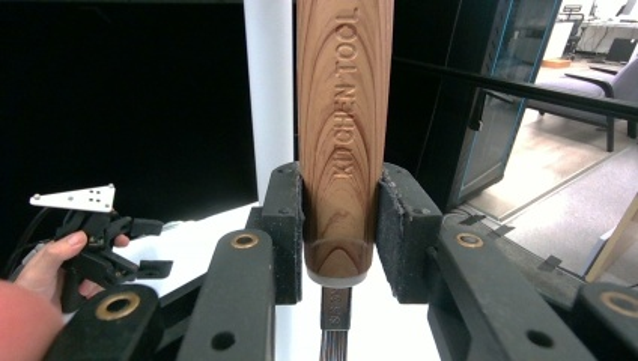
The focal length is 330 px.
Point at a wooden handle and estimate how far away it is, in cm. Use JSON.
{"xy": [343, 26], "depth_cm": 8.0}
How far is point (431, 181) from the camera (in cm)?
169.9
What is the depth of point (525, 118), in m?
3.362
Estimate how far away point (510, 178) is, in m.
2.224
